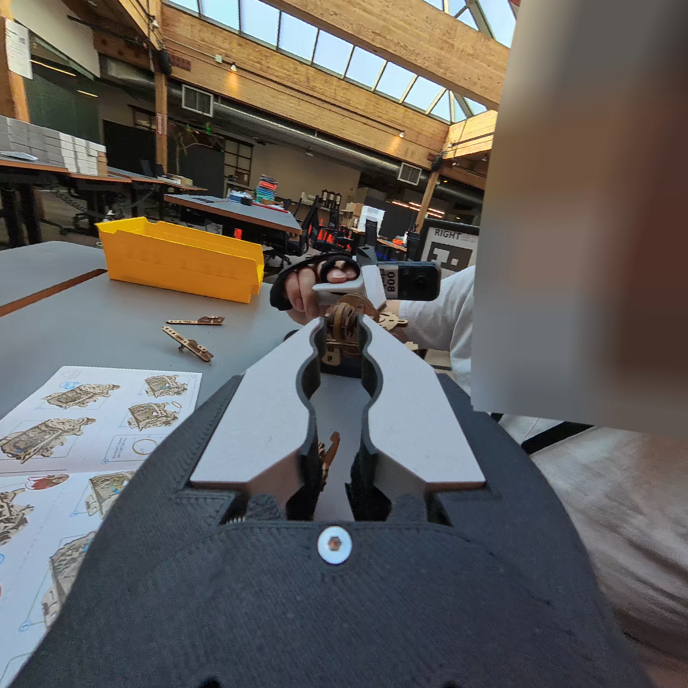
### I'd like the distance from the camera to point x=664, y=654. (in cm) Round it.
It's about 23 centimeters away.

### Which is further into the scene, the wooden subassembly at x=340, y=337 or point x=36, y=101?
It's point x=36, y=101.

### How far is the grey table at x=93, y=335 from me, looking through this camera, in cm? Round it.
Approximately 39 centimeters.

### Point x=14, y=210 and point x=84, y=223: which one is nearer to the camera?
That would be point x=14, y=210.

### how far is it the grey table at x=93, y=335 to the wooden subassembly at x=340, y=337
(in cm) Round it.
Just about 41 centimeters.

### How far off is point x=9, y=352 from whoever took this picture, in cm? Round it.
Roughly 32 centimeters.

### Which of these two is further from the camera: point x=390, y=526, point x=213, y=397?
I'd go with point x=213, y=397.

### What is the Euclidean distance between point x=213, y=397 and point x=36, y=101, in cm? Round it.
I get 735 centimeters.

